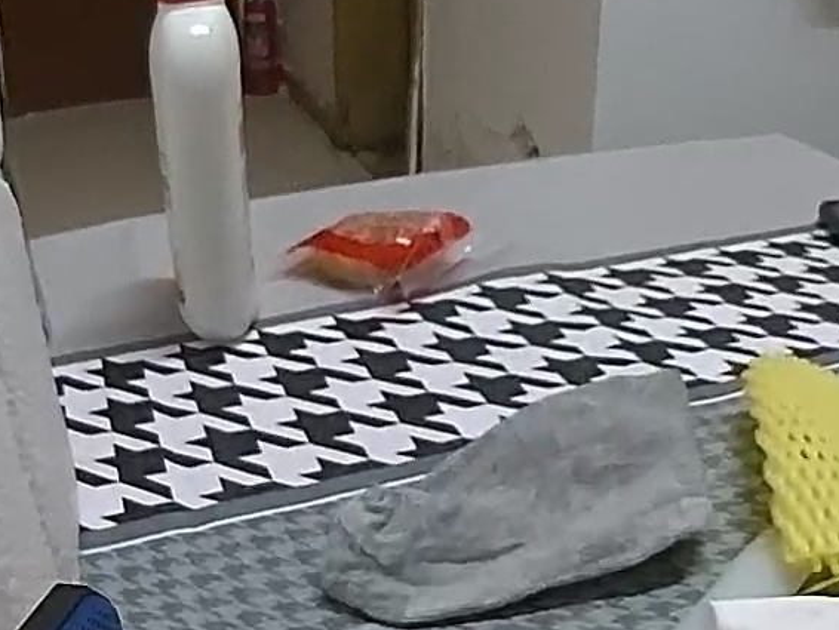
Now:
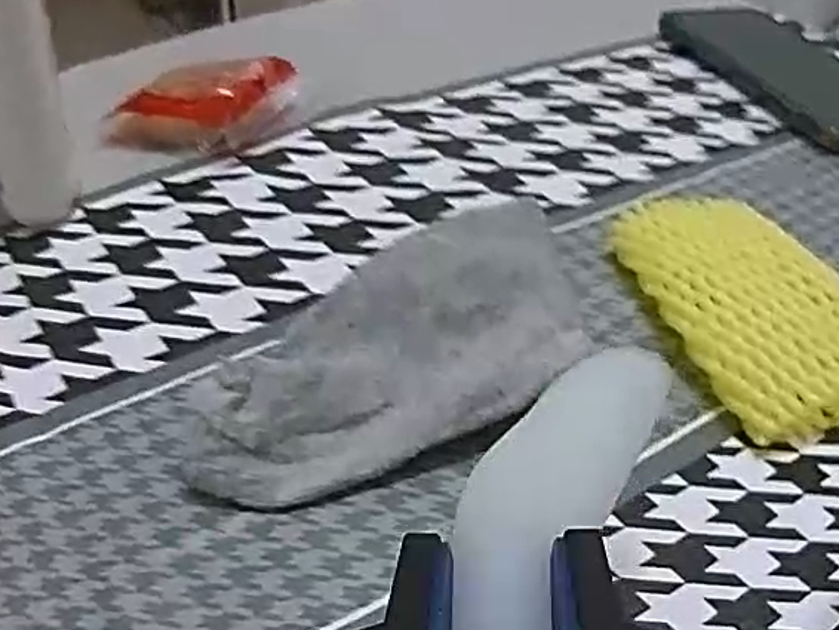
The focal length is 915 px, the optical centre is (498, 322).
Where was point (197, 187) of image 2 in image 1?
[368, 327]
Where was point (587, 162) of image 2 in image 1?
[735, 342]
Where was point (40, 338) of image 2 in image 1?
[204, 442]
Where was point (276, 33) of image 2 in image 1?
[457, 191]
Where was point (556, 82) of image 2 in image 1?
[715, 262]
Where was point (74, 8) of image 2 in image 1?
[266, 134]
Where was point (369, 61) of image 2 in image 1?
[541, 227]
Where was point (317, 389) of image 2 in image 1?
[454, 522]
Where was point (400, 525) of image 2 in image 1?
out of view
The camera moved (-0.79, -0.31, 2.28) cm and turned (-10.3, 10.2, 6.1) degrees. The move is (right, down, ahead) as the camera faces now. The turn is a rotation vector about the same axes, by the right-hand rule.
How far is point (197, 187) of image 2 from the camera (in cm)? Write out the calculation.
Match in image 1: (368, 327)
Lens distortion: too large to triangulate
Depth ≈ 36.4 cm
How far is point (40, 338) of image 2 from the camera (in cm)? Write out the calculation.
Match in image 1: (204, 442)
Lens distortion: too large to triangulate
Depth ≈ 28.6 cm
